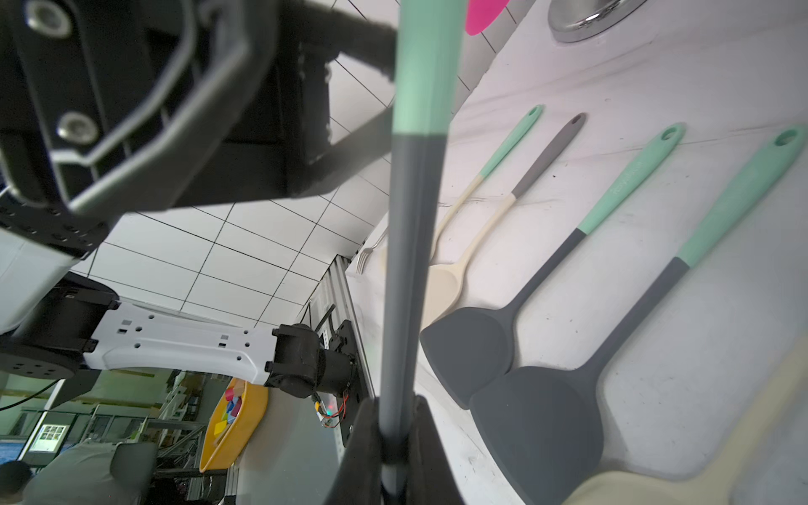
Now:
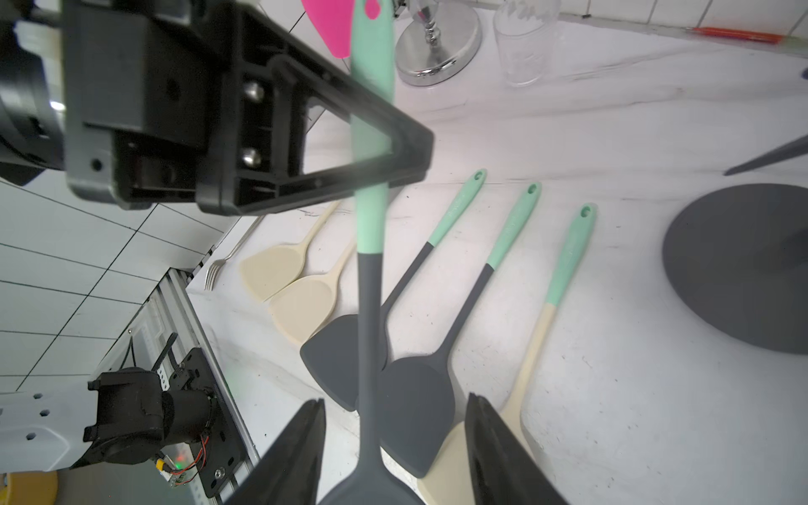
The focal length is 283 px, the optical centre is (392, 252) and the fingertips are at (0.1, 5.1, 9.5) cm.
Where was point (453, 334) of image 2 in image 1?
[608, 350]
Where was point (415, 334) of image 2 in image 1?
[553, 341]
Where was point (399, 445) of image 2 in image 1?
[519, 467]
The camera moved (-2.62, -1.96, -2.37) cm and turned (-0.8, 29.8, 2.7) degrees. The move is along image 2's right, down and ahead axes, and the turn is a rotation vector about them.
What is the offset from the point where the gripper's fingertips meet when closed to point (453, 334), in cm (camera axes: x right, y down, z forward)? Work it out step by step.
Same point in image 1: (608, 350)
Lens distortion: small
With the camera's turn undone = (608, 350) rotated by (0.8, -29.8, -2.7) degrees = (432, 321)
Parallax in x = 432 - 453 = -21 px
Pixels from centre = 432 - 392 = 40 px
Depth = (focal length * move right - pixels from centre * move ahead) / parallax = (283 * (-2.62) - 40 * (-2.37)) / (-21) = (-741.46 - (-94.8)) / (-21) = -646.66 / (-21) = 30.8 cm
Right of the camera ≈ 6.6 cm
Down from the camera ≈ 8.3 cm
From the fingertips = (right, down, depth) - fingertips = (6.6, 8.3, 30.8) - (0.1, 5.1, 9.5) = (6.5, 3.2, 21.3) cm
Between the fingers? no
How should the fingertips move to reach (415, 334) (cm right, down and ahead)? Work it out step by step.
Same point in image 1: (553, 341)
Lens distortion: small
With the camera's turn undone = (553, 341) rotated by (0.8, -29.8, -2.7) degrees = (394, 322)
Parallax in x = 394 - 415 = -21 px
Pixels from centre = 394 - 392 = 2 px
Depth = (focal length * move right - pixels from centre * move ahead) / parallax = (283 * (-2.62) - 2 * (-2.37)) / (-21) = (-741.46 - (-4.74)) / (-21) = -736.72 / (-21) = 35.1 cm
Right of the camera ≈ 2.9 cm
Down from the camera ≈ 9.5 cm
From the fingertips = (right, down, depth) - fingertips = (2.9, 9.5, 35.1) - (0.1, 5.1, 9.5) = (2.8, 4.4, 25.6) cm
Between the fingers? no
